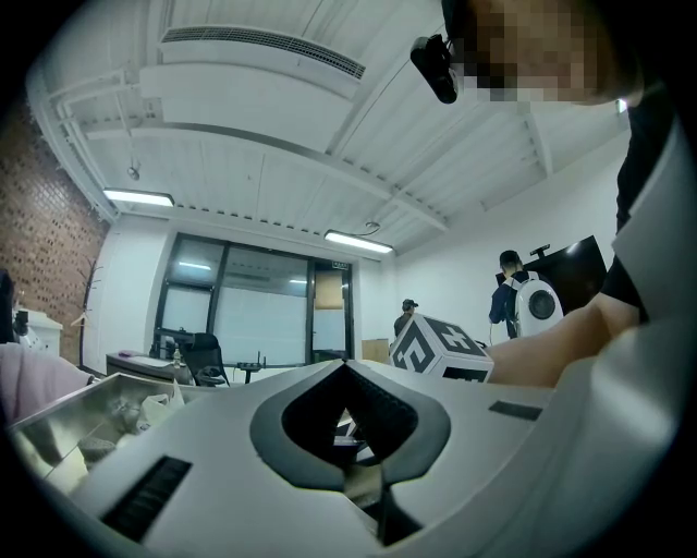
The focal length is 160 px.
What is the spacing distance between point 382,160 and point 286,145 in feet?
3.673

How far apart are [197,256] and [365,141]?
3.175 m

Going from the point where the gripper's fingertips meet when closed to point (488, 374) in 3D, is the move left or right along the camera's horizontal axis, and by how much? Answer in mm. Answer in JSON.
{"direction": "right", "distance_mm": 111}

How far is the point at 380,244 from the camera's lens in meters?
2.776

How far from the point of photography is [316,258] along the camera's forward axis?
3570 millimetres

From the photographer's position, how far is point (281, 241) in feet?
9.904

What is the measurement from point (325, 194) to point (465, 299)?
2.811m

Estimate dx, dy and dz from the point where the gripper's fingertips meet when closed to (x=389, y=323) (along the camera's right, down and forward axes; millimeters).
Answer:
(972, 1014, 3578)

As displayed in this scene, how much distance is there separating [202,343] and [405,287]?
3.681 meters

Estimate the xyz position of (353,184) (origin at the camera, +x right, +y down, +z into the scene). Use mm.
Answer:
(85, -1276, 2081)

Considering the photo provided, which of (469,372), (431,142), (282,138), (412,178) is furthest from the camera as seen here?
(412,178)

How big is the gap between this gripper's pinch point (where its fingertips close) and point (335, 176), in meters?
2.041

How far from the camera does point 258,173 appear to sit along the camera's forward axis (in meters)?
1.748

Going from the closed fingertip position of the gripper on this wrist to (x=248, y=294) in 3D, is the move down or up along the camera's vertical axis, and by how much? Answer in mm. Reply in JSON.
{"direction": "down", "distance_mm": 257}

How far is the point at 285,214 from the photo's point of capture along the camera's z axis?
2595mm

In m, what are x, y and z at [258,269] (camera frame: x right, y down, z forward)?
(-1.662, -0.145, 2.867)

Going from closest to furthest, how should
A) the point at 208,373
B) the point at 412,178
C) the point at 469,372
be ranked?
1. the point at 469,372
2. the point at 208,373
3. the point at 412,178

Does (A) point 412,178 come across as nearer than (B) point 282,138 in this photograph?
No

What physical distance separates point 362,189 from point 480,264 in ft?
7.281

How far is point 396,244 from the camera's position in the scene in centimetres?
379.2

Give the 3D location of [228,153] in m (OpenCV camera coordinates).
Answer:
(-1.371, -1.435, 1.371)

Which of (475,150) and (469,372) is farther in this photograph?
(475,150)

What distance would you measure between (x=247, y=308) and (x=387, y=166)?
308.3cm

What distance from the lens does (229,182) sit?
178.2 cm

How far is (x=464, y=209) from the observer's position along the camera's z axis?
97.73 inches

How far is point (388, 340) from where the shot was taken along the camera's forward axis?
356.2cm

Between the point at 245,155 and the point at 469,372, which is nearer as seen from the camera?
the point at 469,372
